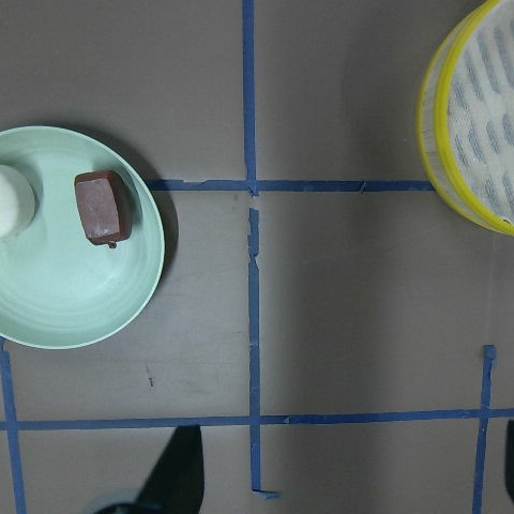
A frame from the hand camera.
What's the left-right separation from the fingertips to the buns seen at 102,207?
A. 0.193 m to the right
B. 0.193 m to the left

B

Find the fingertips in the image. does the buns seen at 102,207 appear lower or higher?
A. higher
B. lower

A

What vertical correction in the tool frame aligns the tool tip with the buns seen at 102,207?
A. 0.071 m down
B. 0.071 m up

B

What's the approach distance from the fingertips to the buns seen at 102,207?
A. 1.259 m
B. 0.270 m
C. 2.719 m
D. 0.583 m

B

